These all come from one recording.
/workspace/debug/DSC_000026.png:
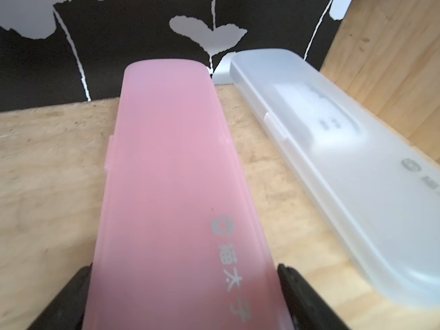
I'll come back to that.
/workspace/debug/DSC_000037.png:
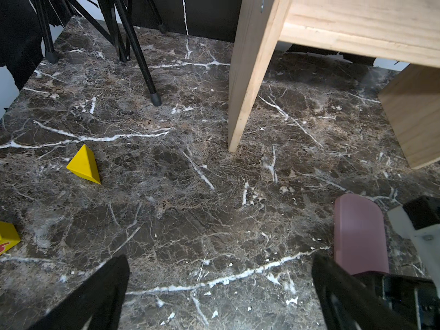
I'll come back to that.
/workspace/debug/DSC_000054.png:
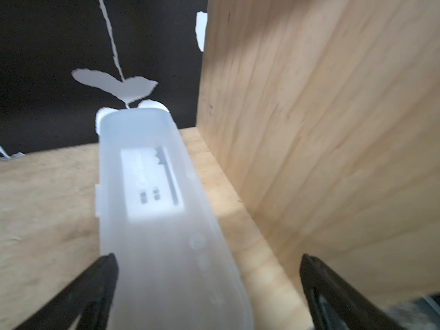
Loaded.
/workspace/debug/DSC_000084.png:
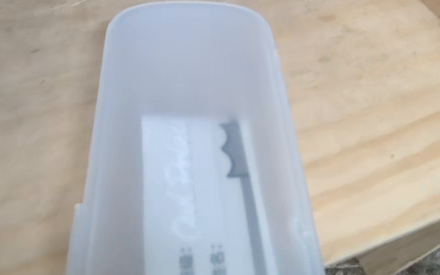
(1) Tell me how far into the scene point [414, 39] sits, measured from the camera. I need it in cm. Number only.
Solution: 19.0
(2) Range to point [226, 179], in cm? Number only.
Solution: 12.4
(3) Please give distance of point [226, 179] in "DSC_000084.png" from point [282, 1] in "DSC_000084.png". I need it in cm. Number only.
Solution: 12.3
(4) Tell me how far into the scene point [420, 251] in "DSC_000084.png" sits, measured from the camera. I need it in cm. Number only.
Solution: 25.0
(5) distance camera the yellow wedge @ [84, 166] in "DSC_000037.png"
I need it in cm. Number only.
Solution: 26.9
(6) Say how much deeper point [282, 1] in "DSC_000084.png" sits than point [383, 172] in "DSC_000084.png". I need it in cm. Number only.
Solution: 6.6
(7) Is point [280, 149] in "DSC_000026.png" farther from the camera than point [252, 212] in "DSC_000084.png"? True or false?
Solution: True.
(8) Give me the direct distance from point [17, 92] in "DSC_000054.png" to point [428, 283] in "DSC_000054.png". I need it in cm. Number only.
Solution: 41.0
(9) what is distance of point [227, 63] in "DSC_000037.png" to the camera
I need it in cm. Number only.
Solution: 44.2
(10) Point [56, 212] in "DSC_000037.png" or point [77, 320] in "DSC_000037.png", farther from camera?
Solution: point [56, 212] in "DSC_000037.png"
